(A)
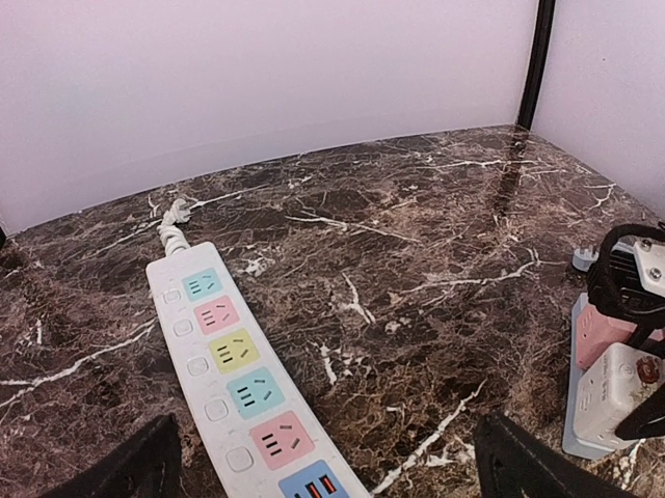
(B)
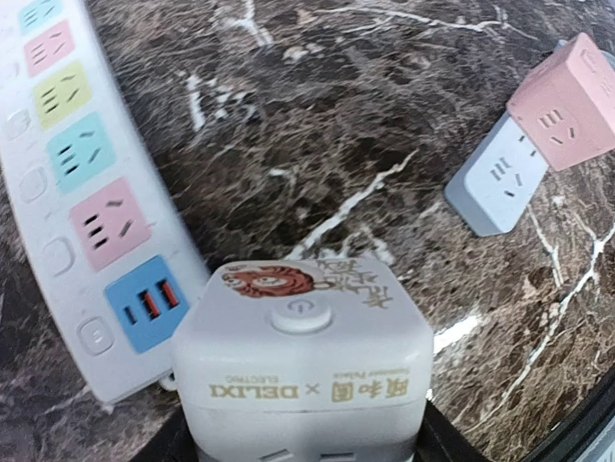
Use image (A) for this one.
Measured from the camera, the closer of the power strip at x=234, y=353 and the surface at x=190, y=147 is the power strip at x=234, y=353.
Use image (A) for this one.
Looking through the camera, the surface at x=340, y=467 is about 0.197 meters away.
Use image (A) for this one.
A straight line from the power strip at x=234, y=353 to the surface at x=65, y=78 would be 0.467 meters long.
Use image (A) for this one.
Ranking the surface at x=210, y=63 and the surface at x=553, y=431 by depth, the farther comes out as the surface at x=210, y=63.
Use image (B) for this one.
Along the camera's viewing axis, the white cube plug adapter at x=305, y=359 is 0.061 meters out.
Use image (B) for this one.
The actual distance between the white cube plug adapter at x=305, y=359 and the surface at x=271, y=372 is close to 0.007 meters.
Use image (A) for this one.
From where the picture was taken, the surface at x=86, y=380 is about 0.266 meters away.
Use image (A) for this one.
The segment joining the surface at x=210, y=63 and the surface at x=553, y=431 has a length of 0.612 meters.
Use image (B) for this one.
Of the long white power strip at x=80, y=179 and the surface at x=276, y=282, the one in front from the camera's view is the surface at x=276, y=282.
